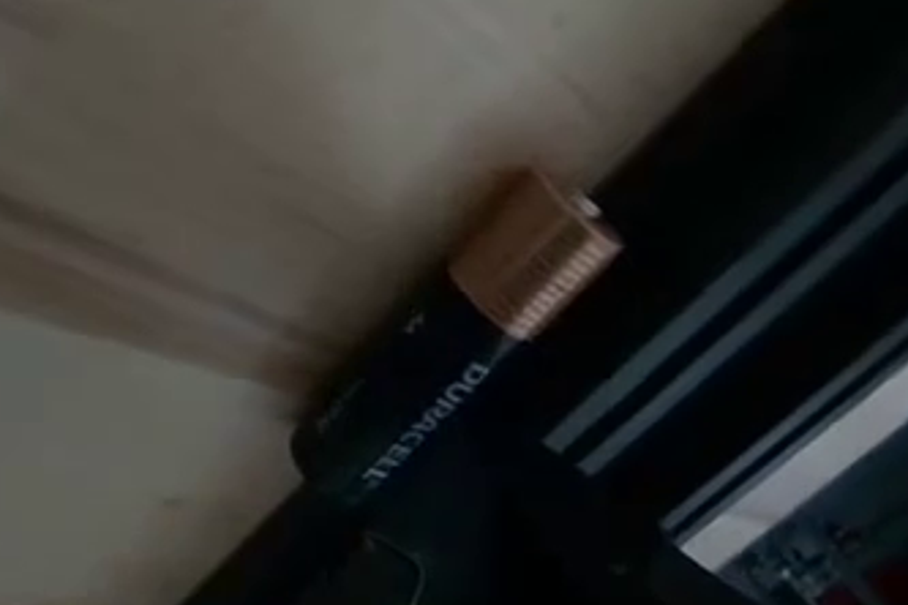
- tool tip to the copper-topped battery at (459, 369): 0.01 metres.
